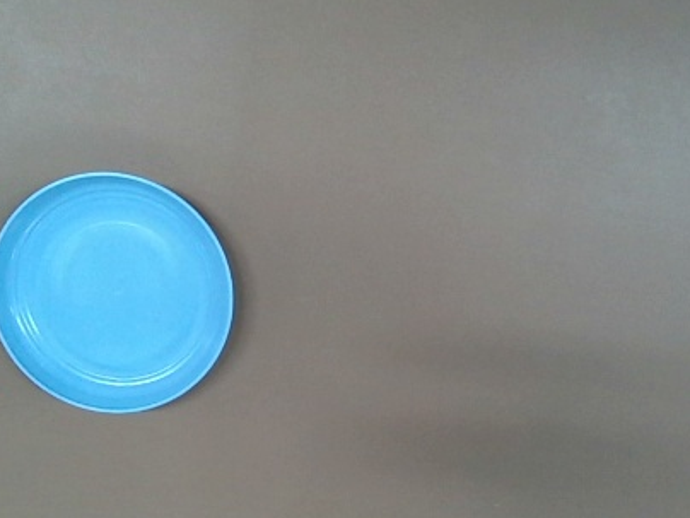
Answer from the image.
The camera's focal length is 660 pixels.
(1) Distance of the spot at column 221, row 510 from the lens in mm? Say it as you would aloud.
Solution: five hundred seventy-eight millimetres
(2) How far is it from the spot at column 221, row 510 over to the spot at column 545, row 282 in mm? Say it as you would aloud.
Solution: three hundred fifty millimetres
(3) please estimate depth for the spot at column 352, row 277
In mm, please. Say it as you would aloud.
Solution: five hundred sixty millimetres
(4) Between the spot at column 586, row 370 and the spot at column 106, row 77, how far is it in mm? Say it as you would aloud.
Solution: four hundred seventy-one millimetres
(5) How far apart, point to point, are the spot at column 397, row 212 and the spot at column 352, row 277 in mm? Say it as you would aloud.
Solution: sixty-five millimetres
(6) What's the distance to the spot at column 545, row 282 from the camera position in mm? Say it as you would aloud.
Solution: five hundred seventy-three millimetres
